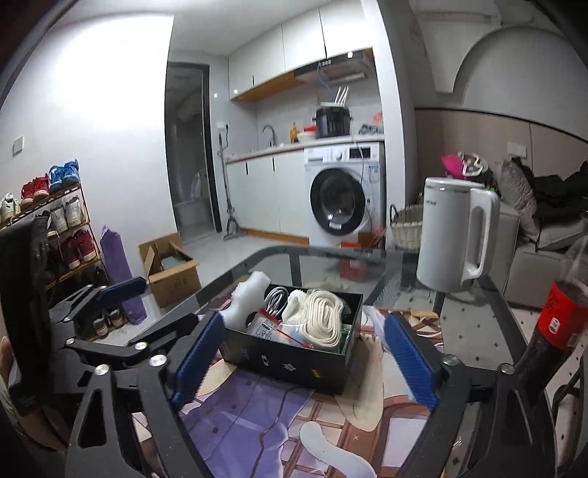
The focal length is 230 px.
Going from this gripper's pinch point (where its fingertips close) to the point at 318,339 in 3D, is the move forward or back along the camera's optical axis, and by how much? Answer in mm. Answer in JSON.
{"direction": "forward", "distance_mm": 115}

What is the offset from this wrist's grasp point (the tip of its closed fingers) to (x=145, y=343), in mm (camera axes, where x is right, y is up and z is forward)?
(-89, -13, -35)

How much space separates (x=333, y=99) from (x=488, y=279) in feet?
6.009

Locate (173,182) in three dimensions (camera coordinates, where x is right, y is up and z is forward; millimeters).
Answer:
(-1421, 783, 2058)

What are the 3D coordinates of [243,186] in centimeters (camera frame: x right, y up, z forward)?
(-65.3, 73.1, 227.0)

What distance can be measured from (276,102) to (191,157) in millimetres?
1175

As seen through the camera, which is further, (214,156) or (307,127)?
(214,156)

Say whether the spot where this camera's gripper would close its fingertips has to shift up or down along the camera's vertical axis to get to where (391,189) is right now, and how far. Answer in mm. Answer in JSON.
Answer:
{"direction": "up", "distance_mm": 455}

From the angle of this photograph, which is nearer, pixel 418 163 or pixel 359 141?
pixel 359 141

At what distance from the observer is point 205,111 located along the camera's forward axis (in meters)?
2.001

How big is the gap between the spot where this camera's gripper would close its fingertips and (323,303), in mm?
164

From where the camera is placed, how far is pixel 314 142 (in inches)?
60.96

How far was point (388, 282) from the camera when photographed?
19.14 inches

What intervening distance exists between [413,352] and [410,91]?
195.4cm

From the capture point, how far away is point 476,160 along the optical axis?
1.165 metres

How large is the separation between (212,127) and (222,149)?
0.966ft

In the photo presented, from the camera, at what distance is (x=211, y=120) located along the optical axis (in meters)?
2.068

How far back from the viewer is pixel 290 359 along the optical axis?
9.12 inches

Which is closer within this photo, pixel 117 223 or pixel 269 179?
pixel 117 223

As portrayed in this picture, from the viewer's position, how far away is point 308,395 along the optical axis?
233mm

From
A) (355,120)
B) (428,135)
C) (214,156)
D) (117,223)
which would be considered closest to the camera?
(117,223)

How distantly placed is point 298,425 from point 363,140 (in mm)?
1540

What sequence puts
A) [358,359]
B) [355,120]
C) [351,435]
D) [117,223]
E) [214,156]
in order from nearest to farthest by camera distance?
[351,435], [358,359], [117,223], [355,120], [214,156]

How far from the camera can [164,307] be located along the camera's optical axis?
1.194m

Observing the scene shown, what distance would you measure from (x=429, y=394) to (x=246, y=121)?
298.6 centimetres

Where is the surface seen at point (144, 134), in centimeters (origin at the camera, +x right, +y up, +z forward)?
(-111.8, 83.6, 110.4)

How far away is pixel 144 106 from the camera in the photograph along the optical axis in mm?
1025
